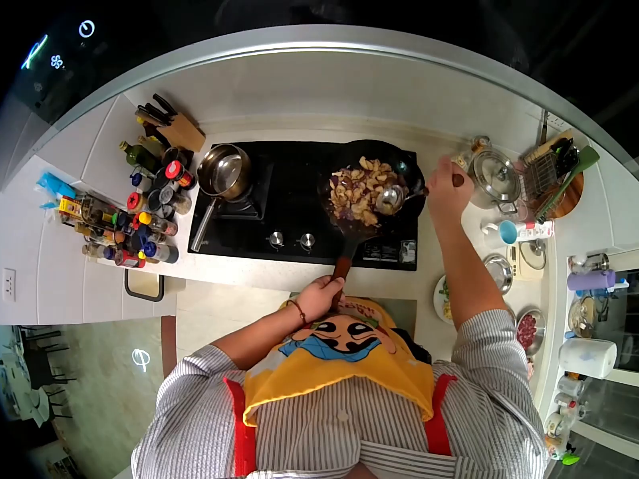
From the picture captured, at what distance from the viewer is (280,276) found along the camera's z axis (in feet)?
2.47

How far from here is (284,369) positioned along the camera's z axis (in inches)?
9.68

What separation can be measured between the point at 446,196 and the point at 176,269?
2.905 feet

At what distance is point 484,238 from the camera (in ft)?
2.48

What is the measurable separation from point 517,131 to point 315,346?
3.535ft

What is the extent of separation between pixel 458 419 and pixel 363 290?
1.861 ft

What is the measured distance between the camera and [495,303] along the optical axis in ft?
1.12

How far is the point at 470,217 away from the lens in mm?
779

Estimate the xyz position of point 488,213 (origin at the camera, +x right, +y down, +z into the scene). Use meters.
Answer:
(0.623, -0.107, 0.764)

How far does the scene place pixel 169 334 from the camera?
65.57 inches

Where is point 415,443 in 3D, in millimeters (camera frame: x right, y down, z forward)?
(82, 187, 156)

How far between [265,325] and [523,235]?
932 millimetres

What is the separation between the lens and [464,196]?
1.137 ft

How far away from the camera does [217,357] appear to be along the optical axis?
0.37 m

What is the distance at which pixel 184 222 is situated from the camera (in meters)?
0.83

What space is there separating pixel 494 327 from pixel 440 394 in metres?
0.19

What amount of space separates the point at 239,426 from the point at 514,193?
1.01 m

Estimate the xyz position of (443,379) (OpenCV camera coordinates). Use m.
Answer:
(0.139, 0.161, 0.225)
